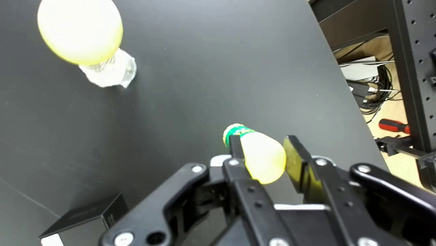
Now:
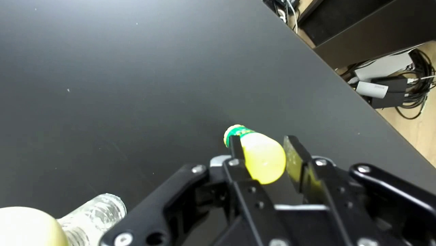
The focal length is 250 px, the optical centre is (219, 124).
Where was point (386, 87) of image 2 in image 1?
[351, 89]
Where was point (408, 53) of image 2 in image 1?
[377, 66]
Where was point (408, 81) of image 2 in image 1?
[370, 89]
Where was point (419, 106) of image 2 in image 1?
[372, 115]
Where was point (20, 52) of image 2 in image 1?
out of view
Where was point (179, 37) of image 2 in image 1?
out of view
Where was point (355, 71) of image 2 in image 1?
hidden
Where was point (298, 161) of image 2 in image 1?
on the gripper
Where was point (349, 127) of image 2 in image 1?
[311, 56]
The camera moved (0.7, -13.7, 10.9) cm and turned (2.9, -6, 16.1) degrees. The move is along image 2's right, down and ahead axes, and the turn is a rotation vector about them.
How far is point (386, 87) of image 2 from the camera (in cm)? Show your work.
In image 1: (351, 89)
Lens distortion: small
Corrected for the turn = (351, 89) rotated by (-2.9, 6, -16.1) degrees = (370, 59)
Shift in y = 59 - 87 = -28 px
Pixels from centre = 59 - 124 = -65 px
Depth = (focal length · move down - pixels from centre · move ahead) / shift = (250 · (-13.7) - (-65) · 10.9) / (-28) = (-3425 - (-708.5)) / (-28) = -2716.5 / (-28) = 97.0 cm
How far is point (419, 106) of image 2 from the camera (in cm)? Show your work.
In image 1: (372, 115)
Lens distortion: small
Corrected for the turn = (372, 115) rotated by (-2.9, 6, -16.1) degrees = (402, 79)
Shift in y = 79 - 106 = -27 px
Pixels from centre = 79 - 124 = -45 px
Depth = (focal length · move down - pixels from centre · move ahead) / shift = (250 · (-13.7) - (-45) · 10.9) / (-27) = (-3425 - (-490.5)) / (-27) = -2934.5 / (-27) = 108.7 cm
